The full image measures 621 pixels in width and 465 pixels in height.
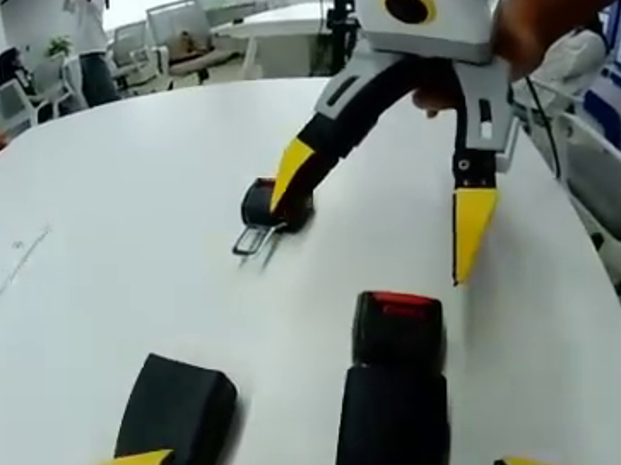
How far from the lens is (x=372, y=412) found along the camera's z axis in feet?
0.484

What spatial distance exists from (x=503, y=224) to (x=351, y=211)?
0.138 m

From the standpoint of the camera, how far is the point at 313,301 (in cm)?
23.9

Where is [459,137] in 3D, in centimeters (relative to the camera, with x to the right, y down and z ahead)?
(8.3, -5.6, 19.0)

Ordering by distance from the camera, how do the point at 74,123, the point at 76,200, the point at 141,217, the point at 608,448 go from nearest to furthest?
1. the point at 608,448
2. the point at 141,217
3. the point at 76,200
4. the point at 74,123

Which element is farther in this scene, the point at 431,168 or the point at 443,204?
the point at 431,168

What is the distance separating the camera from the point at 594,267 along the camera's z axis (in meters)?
0.247

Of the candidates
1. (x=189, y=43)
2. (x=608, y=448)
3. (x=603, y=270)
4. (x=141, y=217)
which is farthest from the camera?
(x=189, y=43)

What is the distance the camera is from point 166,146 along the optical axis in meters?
0.467

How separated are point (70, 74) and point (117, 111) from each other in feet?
8.208

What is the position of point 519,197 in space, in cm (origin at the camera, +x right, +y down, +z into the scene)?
(20.9, -4.3, 32.6)

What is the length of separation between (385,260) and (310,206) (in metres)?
0.086

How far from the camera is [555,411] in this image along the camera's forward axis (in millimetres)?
159

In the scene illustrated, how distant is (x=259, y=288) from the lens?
25.1 cm

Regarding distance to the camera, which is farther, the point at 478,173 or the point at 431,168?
the point at 431,168

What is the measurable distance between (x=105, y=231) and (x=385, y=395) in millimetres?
308

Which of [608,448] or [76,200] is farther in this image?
[76,200]

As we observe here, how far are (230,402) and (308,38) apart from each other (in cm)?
260.8

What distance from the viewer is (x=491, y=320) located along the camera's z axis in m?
0.215

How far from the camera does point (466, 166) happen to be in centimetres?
18.5

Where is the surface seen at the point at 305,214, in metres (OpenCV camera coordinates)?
(-0.004, -0.015, 0.301)

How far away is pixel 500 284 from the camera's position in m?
0.239

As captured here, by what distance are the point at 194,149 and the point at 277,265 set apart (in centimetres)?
25.6
